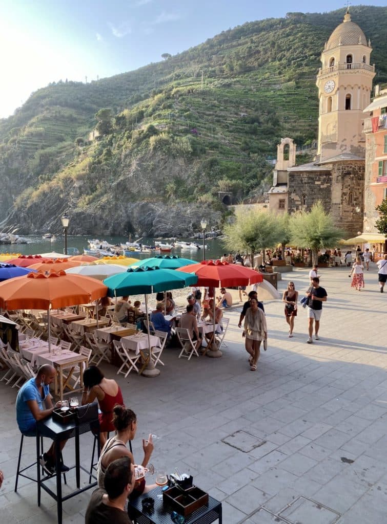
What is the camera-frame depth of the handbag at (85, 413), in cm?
389.8
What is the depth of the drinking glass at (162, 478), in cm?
319.1
